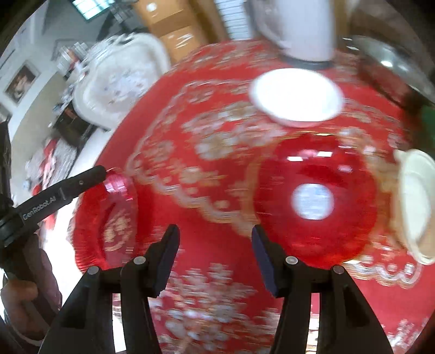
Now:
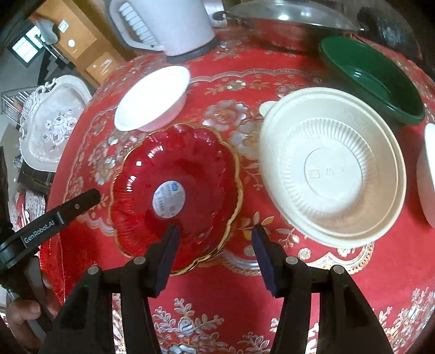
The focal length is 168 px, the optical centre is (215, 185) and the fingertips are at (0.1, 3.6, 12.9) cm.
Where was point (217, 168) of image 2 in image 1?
[362, 189]
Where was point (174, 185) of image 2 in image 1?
[321, 190]
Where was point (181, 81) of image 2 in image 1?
[326, 93]
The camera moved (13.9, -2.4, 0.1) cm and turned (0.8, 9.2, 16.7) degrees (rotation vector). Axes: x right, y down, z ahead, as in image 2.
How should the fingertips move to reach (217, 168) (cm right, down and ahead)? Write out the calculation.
Match in image 1: (362, 189)
Lens distortion: too large to triangulate
Depth ≈ 16.1 cm
Right of the camera = (x − centre x) × depth ÷ focal length = (217 − 215) × 16.1 ÷ 168 = 0.2 cm
Down from the camera = (y − centre y) × depth ÷ focal length = (168 − 185) × 16.1 ÷ 168 = -1.6 cm
From the fingertips = (right, down, depth) − fingertips = (0.2, -1.6, 16.1) − (0.1, 3.6, 12.9) = (0.1, -5.2, 3.2) cm
Between the fingers? no
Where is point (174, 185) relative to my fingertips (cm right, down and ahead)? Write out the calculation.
Match in image 1: (321, 190)
Lens distortion: too large to triangulate
Depth ≈ 18.8 cm
Right of the camera = (x − centre x) × depth ÷ focal length = (174 − 215) × 18.8 ÷ 168 = -4.6 cm
Down from the camera = (y − centre y) × depth ÷ focal length = (185 − 185) × 18.8 ÷ 168 = 0.0 cm
From the fingertips = (right, down, depth) − fingertips = (-4.6, 0.0, 18.8) − (0.1, 3.6, 12.9) = (-4.7, -3.6, 5.9) cm
Between the fingers? no
